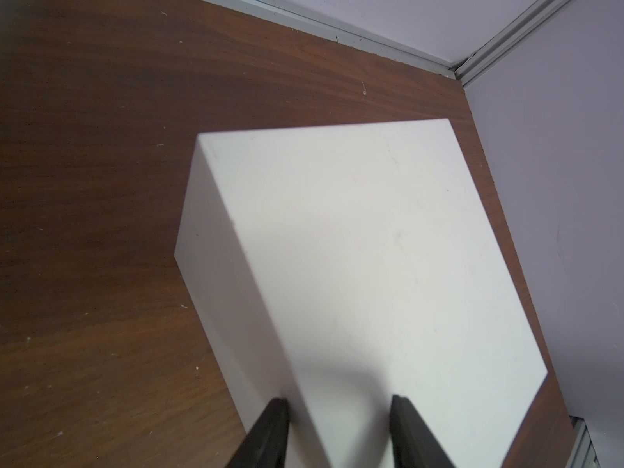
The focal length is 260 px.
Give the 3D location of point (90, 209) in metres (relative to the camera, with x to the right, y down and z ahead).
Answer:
(-0.147, -0.014, 0.191)

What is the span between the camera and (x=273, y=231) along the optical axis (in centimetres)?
8.9

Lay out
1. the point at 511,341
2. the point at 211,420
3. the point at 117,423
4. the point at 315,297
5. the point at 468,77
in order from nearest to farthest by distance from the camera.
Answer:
1. the point at 315,297
2. the point at 511,341
3. the point at 117,423
4. the point at 211,420
5. the point at 468,77

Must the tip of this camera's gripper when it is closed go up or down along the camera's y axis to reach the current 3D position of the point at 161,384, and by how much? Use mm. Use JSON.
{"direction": "down", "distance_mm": 39}

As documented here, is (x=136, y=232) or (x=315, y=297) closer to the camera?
(x=315, y=297)

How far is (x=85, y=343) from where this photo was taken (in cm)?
17.1

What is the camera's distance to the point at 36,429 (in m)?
0.15

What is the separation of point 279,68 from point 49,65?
18.8 centimetres

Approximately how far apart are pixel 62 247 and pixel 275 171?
16.8 cm

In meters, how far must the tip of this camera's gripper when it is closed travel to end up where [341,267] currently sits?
0.04

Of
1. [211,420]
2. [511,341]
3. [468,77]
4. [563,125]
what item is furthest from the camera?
[468,77]

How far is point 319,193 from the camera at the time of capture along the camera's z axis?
10.1 centimetres

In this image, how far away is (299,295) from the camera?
0.283 ft

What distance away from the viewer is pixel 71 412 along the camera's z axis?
15.9 cm

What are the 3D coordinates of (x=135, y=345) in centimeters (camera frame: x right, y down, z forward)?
(-11.6, 7.0, 18.1)

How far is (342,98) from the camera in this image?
0.35 metres

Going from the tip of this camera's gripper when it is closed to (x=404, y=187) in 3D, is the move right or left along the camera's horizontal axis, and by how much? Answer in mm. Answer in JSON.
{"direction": "right", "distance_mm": 37}

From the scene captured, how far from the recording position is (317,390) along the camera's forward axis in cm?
7.9

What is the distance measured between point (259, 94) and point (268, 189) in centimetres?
23.1

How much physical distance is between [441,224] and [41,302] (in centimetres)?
23.4

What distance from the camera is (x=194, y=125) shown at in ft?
0.80

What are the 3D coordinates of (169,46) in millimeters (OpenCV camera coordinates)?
(-122, -151, 251)

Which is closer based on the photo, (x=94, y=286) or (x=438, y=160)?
(x=438, y=160)

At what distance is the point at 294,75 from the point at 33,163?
24.1 centimetres

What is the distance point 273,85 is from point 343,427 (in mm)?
304

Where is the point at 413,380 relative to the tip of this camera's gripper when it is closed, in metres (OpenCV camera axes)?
(0.032, -0.001, 0.007)

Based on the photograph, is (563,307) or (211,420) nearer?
(211,420)
